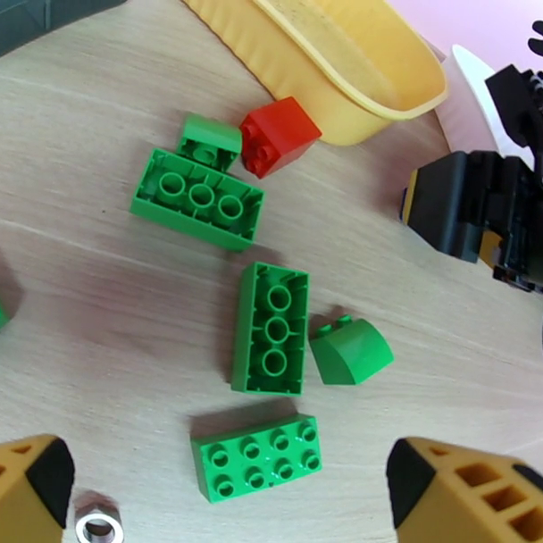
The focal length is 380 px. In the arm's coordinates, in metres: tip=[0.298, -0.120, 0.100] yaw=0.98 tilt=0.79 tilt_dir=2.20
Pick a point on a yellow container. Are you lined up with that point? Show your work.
Yellow container: at (349, 59)
Where the gripper would land if it went straight down: (166, 421)
Offset right in the image ~ 0.145 m
Offset up in the image ~ 0.292 m
Image right, in the arm's axes = (cos(yaw), sin(yaw)) = (cos(0.98), sin(0.98)) = (0.557, 0.830)
Image up, in the arm's axes = (-sin(yaw), cos(yaw)) = (-0.830, 0.557)
Move = offset right * image right + offset up * image up = 0.145 * (0.557, 0.830) + 0.292 * (-0.830, 0.557) = (-0.162, 0.283) m
Goal = tip + move = (0.298, -0.120) + (-0.162, 0.283) = (0.136, 0.163) m
Distance to move = sqrt((-0.162)**2 + 0.283**2) = 0.326 m
Lined up (within 0.02 m)? 0.326 >= 0.02, so no
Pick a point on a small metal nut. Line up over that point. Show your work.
Small metal nut: at (98, 524)
Where the gripper would land if it went straight down: (166, 421)
Offset right in the image ~ -0.037 m
Offset up in the image ~ -0.058 m
Image right, in the arm's axes = (cos(yaw), sin(yaw)) = (cos(0.98), sin(0.98)) = (0.557, 0.830)
Image up, in the arm's axes = (-sin(yaw), cos(yaw)) = (-0.830, 0.557)
Move = offset right * image right + offset up * image up = -0.037 * (0.557, 0.830) + (-0.058) * (-0.830, 0.557) = (0.028, -0.063) m
Goal = tip + move = (0.298, -0.120) + (0.028, -0.063) = (0.326, -0.183) m
Distance to move = sqrt(0.028**2 + (-0.063)**2) = 0.069 m
Lined up before the move (within 0.02 m)? 0.069 >= 0.02, so no
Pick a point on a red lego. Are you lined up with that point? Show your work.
Red lego: at (277, 130)
Where the gripper would land if it went straight down: (166, 421)
Offset right in the image ~ 0.048 m
Offset up in the image ~ 0.155 m
Image right, in the arm's axes = (cos(yaw), sin(yaw)) = (cos(0.98), sin(0.98)) = (0.557, 0.830)
Image up, in the arm's axes = (-sin(yaw), cos(yaw)) = (-0.830, 0.557)
Move = offset right * image right + offset up * image up = 0.048 * (0.557, 0.830) + 0.155 * (-0.830, 0.557) = (-0.102, 0.126) m
Goal = tip + move = (0.298, -0.120) + (-0.102, 0.126) = (0.196, 0.006) m
Distance to move = sqrt((-0.102)**2 + 0.126**2) = 0.162 m
Lined up (within 0.02 m)? 0.162 >= 0.02, so no
